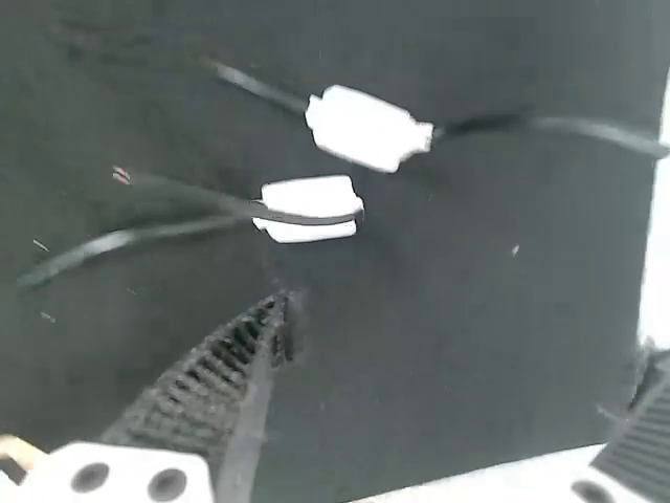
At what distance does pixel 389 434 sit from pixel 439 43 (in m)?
0.252

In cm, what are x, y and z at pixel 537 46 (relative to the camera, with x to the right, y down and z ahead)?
(13.2, -12.5, 30.2)

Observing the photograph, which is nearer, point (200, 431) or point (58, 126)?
point (200, 431)

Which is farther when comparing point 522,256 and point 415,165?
point 522,256

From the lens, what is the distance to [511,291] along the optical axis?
33.1 cm

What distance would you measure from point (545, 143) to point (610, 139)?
0.059 meters

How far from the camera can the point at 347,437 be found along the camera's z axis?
312 mm

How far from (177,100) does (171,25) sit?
0.117 ft

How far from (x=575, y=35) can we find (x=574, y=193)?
10.3cm

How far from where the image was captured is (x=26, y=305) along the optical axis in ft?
0.801

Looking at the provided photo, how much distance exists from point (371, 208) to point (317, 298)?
64mm

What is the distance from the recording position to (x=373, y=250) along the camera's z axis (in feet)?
0.978

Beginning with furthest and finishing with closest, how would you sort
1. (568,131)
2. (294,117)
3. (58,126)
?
1. (568,131)
2. (294,117)
3. (58,126)

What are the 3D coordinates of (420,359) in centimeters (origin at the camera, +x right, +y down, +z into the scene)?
(6.1, 7.7, 31.9)

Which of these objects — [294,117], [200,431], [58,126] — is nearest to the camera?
[200,431]

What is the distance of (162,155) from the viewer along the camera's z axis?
249 mm

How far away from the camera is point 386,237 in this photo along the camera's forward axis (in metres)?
0.299

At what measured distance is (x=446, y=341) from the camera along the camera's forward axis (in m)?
0.325

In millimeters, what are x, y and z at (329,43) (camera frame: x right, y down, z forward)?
(0, -111, 263)

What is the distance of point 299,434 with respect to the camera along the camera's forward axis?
302mm

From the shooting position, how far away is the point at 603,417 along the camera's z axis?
0.378m

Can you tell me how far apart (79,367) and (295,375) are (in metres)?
0.121
